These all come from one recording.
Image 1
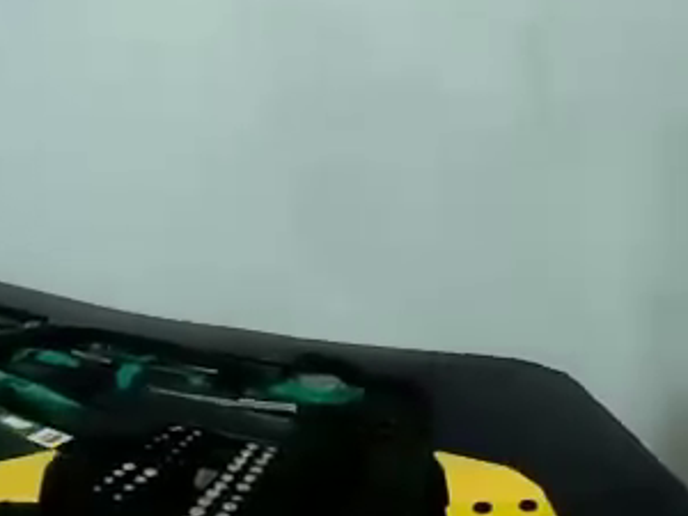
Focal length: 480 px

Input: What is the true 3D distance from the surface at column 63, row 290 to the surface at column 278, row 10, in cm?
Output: 53.9 centimeters.
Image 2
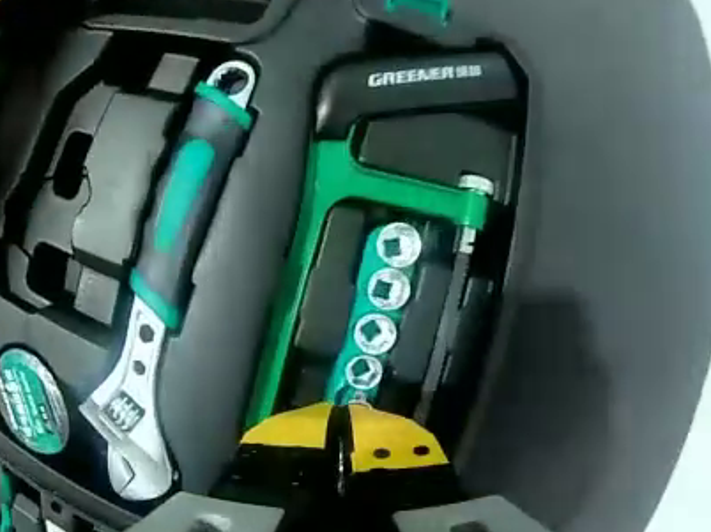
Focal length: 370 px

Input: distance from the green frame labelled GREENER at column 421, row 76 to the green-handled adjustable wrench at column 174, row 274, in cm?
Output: 13.0 centimeters.
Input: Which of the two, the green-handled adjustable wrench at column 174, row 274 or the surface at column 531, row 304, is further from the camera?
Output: The surface at column 531, row 304.
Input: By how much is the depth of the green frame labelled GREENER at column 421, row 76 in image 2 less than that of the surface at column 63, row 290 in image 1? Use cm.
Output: 53.0 centimeters.
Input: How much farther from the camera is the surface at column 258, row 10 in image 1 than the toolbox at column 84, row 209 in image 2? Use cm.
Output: 47.8 centimeters.
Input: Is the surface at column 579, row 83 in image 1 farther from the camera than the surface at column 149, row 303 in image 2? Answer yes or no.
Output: Yes.
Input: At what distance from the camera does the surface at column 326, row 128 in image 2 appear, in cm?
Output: 14.0 centimeters.
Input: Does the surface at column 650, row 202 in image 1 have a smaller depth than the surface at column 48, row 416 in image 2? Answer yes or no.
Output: No.
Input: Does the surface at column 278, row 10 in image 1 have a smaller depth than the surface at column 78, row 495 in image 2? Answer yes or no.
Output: No.
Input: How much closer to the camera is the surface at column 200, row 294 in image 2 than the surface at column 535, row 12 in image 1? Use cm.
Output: 40.7 centimeters.
